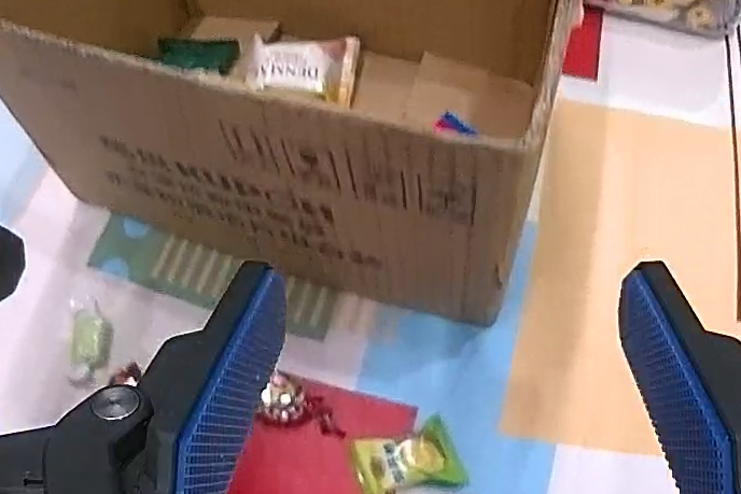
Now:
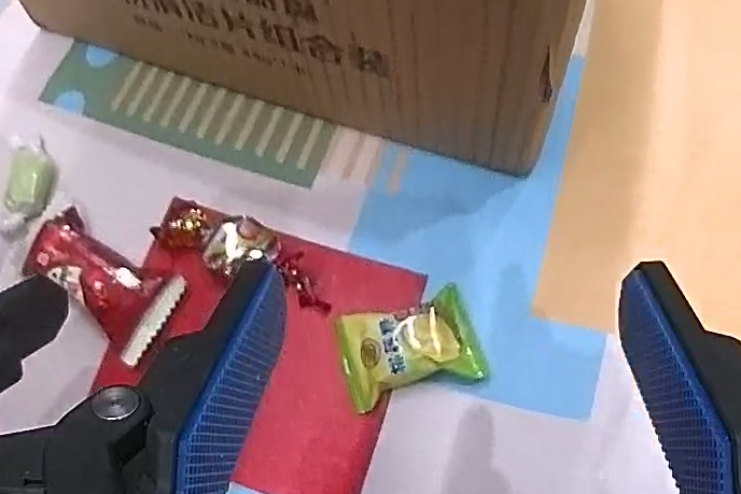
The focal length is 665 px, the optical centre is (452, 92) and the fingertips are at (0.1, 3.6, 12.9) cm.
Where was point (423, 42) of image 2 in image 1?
[406, 254]
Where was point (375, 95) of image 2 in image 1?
[370, 277]
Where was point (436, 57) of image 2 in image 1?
[416, 262]
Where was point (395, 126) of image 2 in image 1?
[387, 296]
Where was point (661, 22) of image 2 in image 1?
[603, 178]
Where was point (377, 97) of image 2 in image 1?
[372, 279]
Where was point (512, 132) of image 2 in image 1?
[477, 299]
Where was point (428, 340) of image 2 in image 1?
[421, 457]
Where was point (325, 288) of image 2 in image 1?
[341, 420]
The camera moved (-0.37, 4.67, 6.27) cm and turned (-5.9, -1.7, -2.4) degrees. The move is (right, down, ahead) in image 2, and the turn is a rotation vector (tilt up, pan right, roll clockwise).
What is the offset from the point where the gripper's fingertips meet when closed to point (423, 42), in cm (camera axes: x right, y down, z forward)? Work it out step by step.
Same point in image 1: (406, 254)
Lens distortion: small
With the camera's turn undone = (406, 254) rotated by (5.9, 1.7, 2.4) degrees = (421, 181)
Shift in y = 181 - 42 = 139 px
Pixels from centre = 181 - 92 = 89 px
Depth = (focal length · move down - pixels from centre · move ahead) / shift = (665 · 4.67 - 89 · 6.27) / 139 = (3105.55 - 558.03) / 139 = 2547.52 / 139 = 18.3 cm
Right of the camera = (x - centre x) · depth / focal length = (423 - 452) · 18.3 / 665 = -0.8 cm
Down from the camera = (y - centre y) · depth / focal length = (42 - 92) · 18.3 / 665 = -1.4 cm
From the fingertips = (right, down, depth) - fingertips = (-0.8, -1.4, 18.3) - (0.1, 3.6, 12.9) = (-0.9, -5.0, 5.4) cm
If I closed now, would that point be between the fingertips? no
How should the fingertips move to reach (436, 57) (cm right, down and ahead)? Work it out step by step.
Same point in image 1: (416, 262)
Lens distortion: small
With the camera's turn undone = (416, 262) rotated by (5.9, 1.7, 2.4) degrees = (431, 189)
Shift in y = 189 - 57 = 132 px
Pixels from centre = 189 - 92 = 97 px
Depth = (focal length · move down - pixels from centre · move ahead) / shift = (665 · 4.67 - 97 · 6.27) / 132 = (3105.55 - 608.19) / 132 = 2497.36 / 132 = 18.9 cm
Right of the camera = (x - centre x) · depth / focal length = (436 - 452) · 18.9 / 665 = -0.5 cm
Down from the camera = (y - centre y) · depth / focal length = (57 - 92) · 18.9 / 665 = -1.0 cm
From the fingertips = (right, down, depth) - fingertips = (-0.5, -1.0, 18.9) - (0.1, 3.6, 12.9) = (-0.6, -4.6, 6.0) cm
If I closed now, would that point be between the fingertips? no
